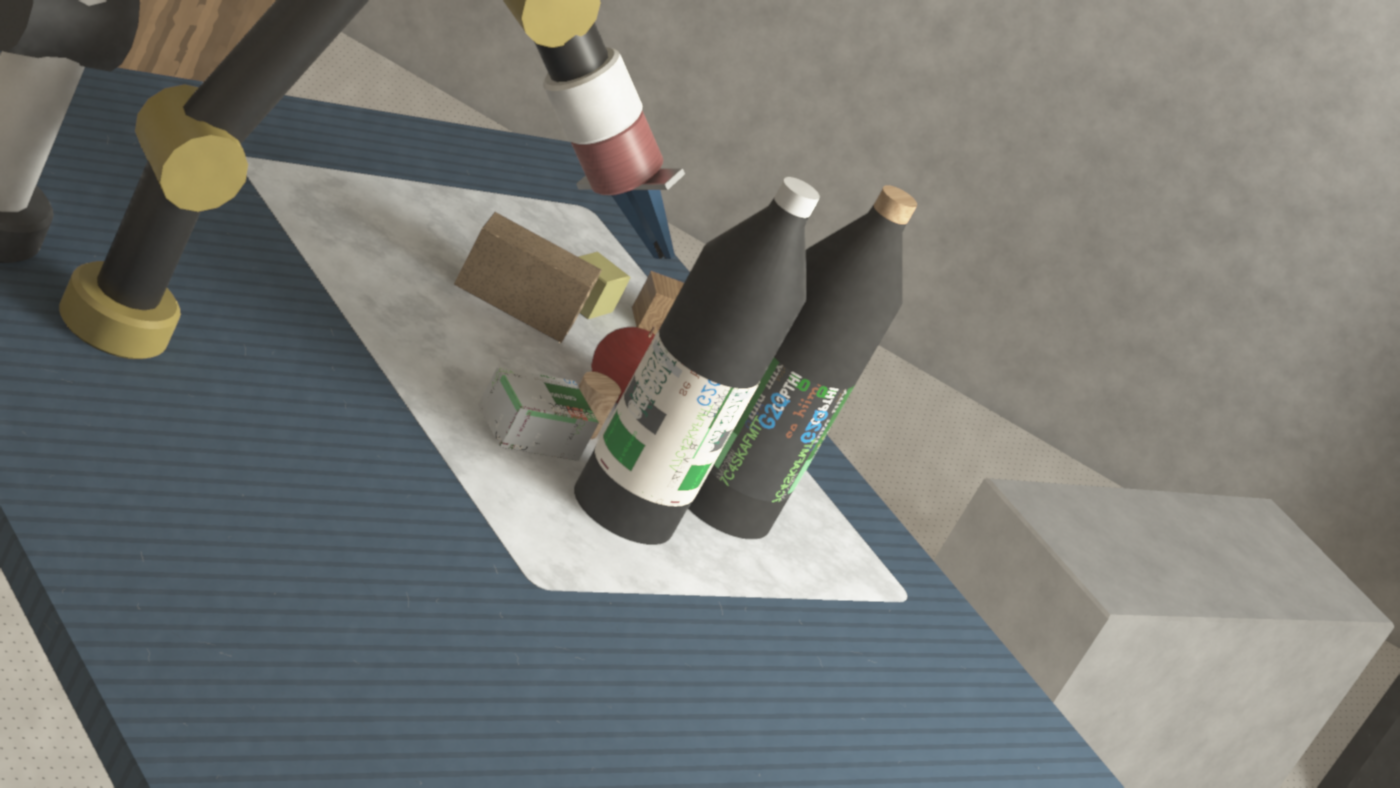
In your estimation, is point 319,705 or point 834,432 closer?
point 319,705

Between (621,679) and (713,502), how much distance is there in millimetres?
280

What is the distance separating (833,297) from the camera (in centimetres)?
219.8

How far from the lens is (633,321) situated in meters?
2.55

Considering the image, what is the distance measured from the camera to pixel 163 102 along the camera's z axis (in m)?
2.04

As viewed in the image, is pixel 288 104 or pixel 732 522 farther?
pixel 288 104

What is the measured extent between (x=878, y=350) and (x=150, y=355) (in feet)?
10.15

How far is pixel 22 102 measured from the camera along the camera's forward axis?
2.07 metres

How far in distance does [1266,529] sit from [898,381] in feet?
4.43

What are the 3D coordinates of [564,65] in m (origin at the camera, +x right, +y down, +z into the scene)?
(-0.105, -0.256, 2.197)

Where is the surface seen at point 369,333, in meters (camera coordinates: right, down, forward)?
(-0.269, -0.049, 2.299)

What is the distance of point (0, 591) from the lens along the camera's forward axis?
3.32 metres

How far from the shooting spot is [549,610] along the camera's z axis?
2.07 meters

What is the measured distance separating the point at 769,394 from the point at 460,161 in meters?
0.55

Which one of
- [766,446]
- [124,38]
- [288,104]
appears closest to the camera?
[124,38]

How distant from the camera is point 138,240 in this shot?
6.760 ft

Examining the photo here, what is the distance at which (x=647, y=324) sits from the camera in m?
2.54
